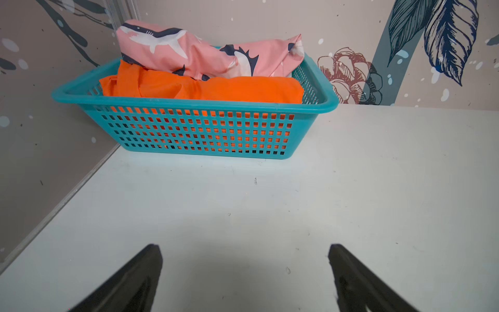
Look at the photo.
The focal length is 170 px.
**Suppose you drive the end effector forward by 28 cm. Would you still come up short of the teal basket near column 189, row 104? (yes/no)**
no

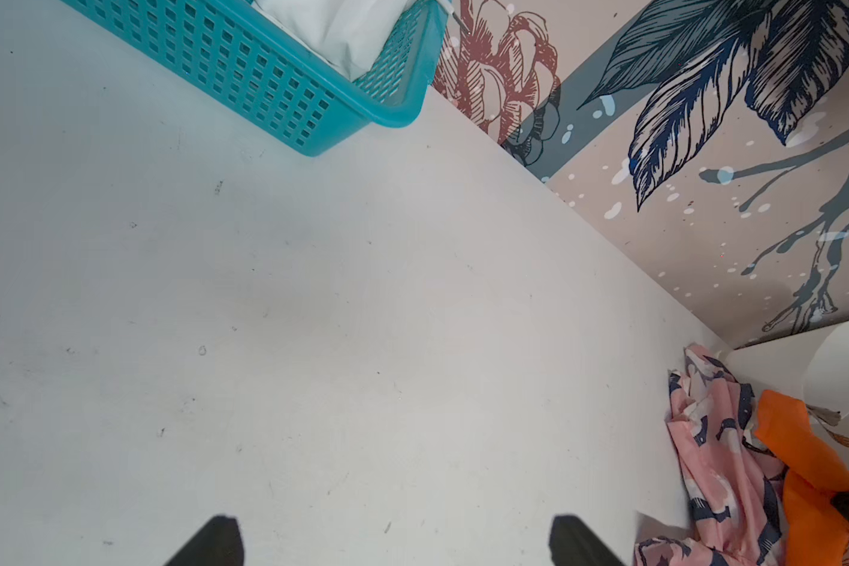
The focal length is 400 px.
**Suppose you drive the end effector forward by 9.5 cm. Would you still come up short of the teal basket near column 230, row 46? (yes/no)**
yes

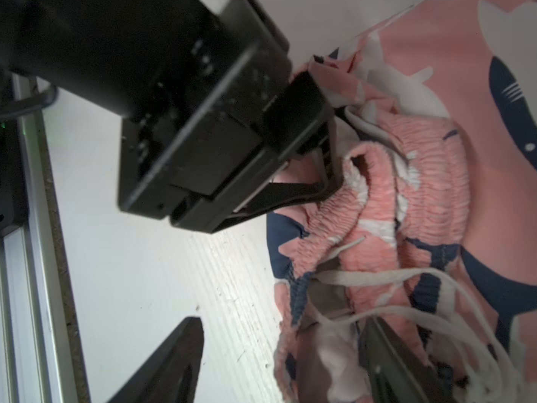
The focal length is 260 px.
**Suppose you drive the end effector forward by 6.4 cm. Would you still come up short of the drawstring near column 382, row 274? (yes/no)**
no

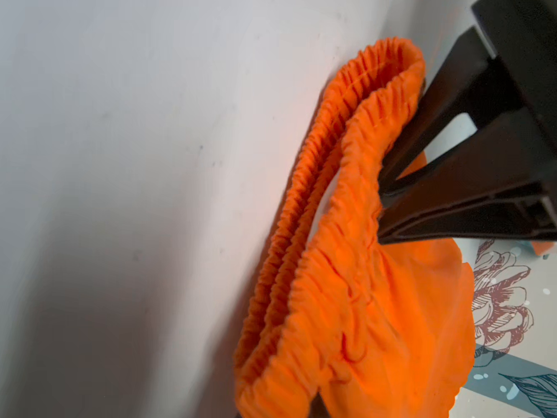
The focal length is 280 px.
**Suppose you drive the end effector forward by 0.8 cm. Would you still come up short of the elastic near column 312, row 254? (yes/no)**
yes

